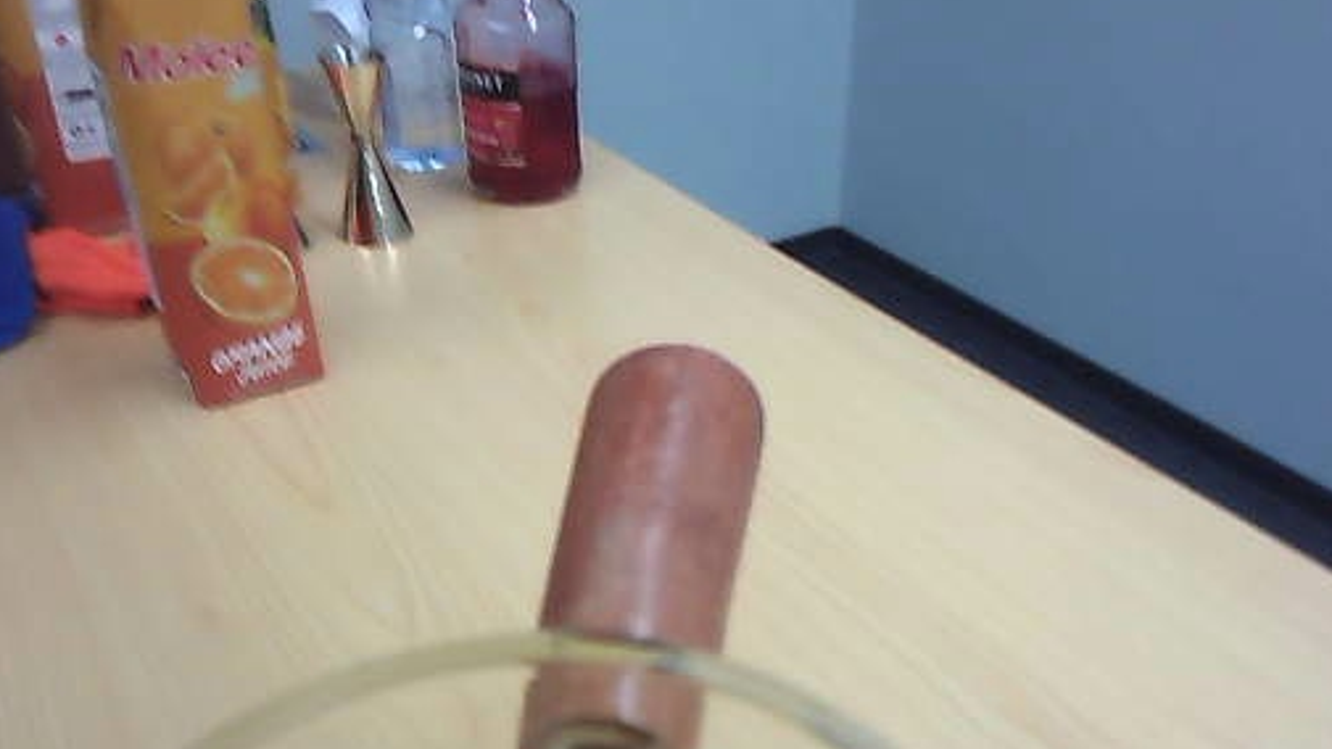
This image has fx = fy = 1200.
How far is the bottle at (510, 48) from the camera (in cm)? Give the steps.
Real span: about 7.9 cm
Edges: (460, 51), (573, 45)
Apparent span = sqrt((573 - 460)^2 + (51 - 45)^2) = 113 px
Depth = focal length * real span / apparent span = 1200 * 7.9 / 113 = 83.9 cm
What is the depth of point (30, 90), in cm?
77.6
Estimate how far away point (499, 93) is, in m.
0.844
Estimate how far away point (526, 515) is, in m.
0.598
